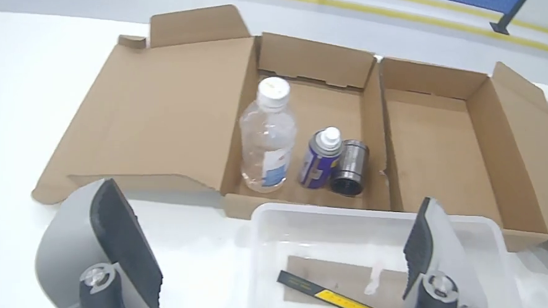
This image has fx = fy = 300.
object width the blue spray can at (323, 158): 43 mm
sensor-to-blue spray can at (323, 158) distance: 380 mm
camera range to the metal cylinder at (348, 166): 422 mm
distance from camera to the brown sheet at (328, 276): 393 mm
